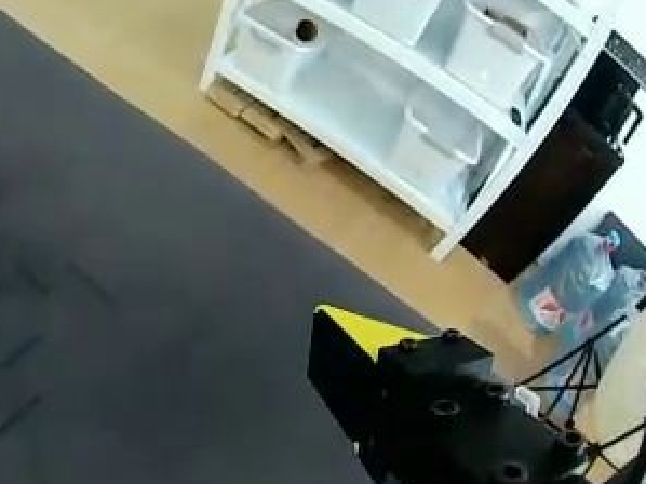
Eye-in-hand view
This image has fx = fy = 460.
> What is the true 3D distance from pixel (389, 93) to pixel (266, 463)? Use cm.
176.7 centimetres.
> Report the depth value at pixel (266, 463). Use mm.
296 millimetres.
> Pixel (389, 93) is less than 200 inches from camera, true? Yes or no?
Yes.
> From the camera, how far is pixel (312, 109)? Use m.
1.576 metres.
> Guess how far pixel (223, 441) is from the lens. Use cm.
29.1 centimetres.
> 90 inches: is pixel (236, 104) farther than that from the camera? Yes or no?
No.
